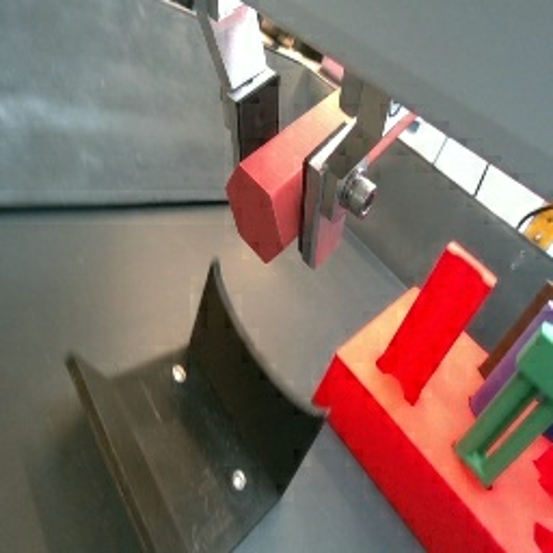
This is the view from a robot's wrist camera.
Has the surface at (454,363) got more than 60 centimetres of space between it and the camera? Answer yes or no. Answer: No
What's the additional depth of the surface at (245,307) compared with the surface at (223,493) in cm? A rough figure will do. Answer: by 14 centimetres
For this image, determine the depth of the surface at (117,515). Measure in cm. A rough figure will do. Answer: Around 19 centimetres.
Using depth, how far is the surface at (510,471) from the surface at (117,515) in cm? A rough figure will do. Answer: I get 31 centimetres.
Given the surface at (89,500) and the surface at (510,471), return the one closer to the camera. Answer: The surface at (89,500) is nearer.
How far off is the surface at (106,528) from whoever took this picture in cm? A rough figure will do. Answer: Approximately 19 centimetres.
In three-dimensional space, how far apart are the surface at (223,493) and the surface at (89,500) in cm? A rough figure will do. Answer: Roughly 8 centimetres in a straight line.
